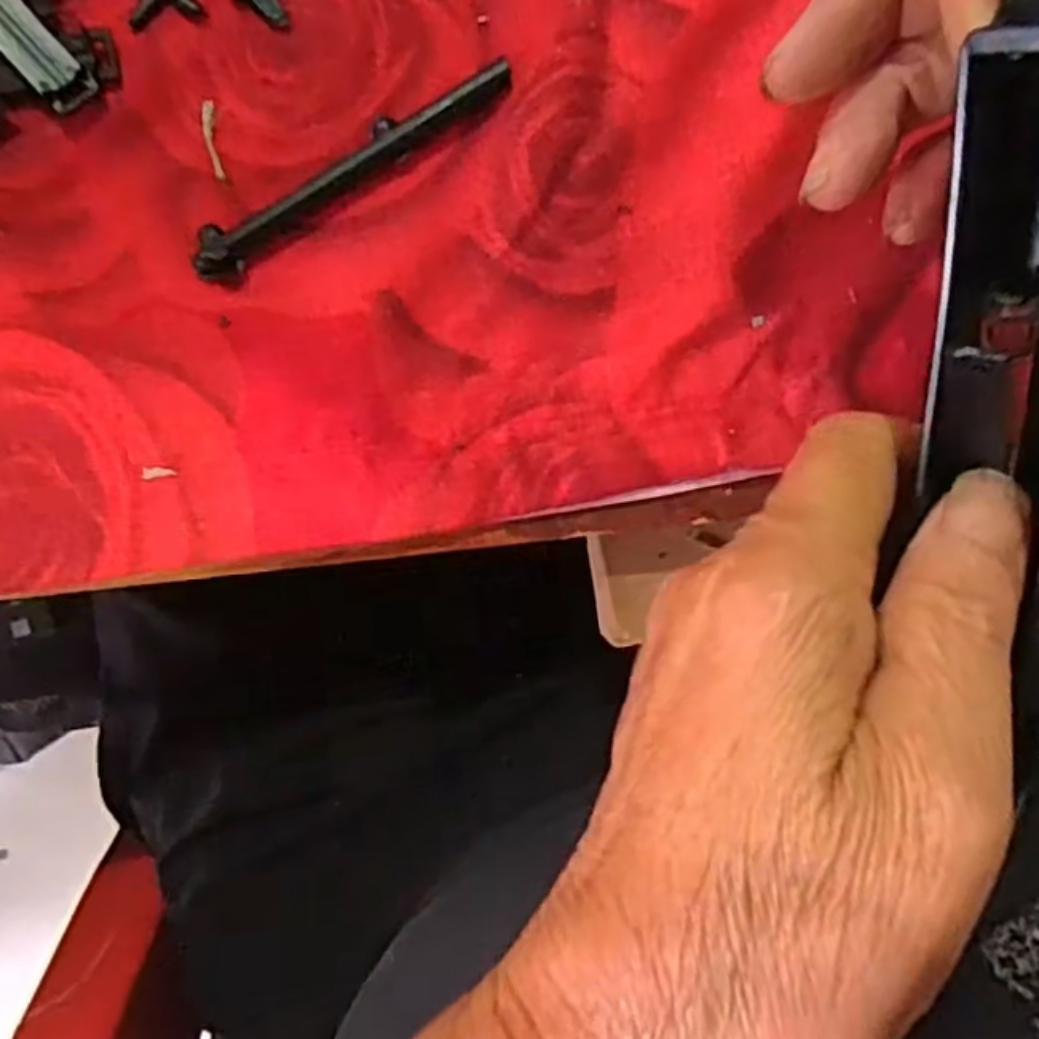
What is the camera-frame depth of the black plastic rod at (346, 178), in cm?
20.6
